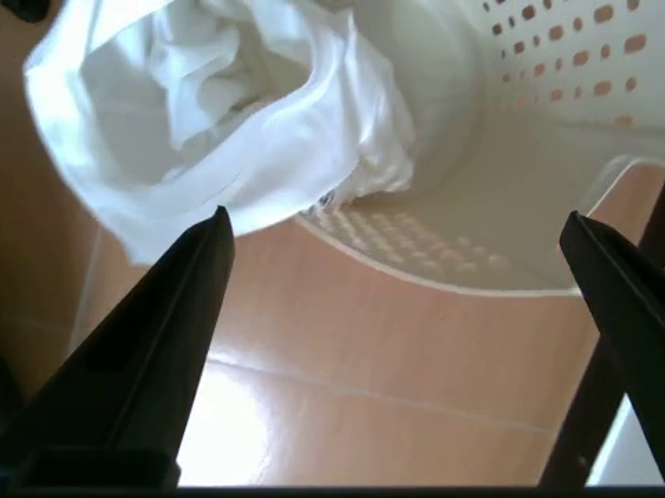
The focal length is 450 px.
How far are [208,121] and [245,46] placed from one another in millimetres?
61

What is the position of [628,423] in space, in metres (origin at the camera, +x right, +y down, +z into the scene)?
(0.468, 0.278, 0.678)

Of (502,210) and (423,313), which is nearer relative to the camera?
(502,210)

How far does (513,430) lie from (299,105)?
2.384 feet

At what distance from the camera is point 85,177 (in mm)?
334

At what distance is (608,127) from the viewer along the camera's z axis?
41.5 cm

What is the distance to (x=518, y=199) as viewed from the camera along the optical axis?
464 mm

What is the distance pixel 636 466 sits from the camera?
2.119 ft

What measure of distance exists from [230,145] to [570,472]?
79.9cm

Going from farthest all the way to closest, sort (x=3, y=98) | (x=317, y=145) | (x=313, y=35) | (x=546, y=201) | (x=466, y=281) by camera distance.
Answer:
(x=3, y=98) > (x=546, y=201) > (x=466, y=281) > (x=317, y=145) > (x=313, y=35)

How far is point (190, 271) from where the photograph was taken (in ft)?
0.405

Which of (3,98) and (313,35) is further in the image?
(3,98)

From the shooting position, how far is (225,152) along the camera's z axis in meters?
0.297

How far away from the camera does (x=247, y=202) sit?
30.7 cm

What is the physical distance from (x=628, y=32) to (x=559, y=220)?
18.5 cm

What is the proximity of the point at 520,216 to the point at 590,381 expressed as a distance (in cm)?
48.9

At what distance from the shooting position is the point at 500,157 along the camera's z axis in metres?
0.539

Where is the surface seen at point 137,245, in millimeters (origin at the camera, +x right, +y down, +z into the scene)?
(-136, -2, 328)

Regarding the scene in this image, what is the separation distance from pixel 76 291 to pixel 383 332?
441 mm

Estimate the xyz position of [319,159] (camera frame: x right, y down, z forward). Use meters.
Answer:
(-0.009, -0.063, 0.322)

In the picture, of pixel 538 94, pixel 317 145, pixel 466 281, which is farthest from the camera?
pixel 538 94

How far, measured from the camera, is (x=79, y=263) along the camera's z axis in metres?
0.638

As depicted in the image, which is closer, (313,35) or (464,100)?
(313,35)
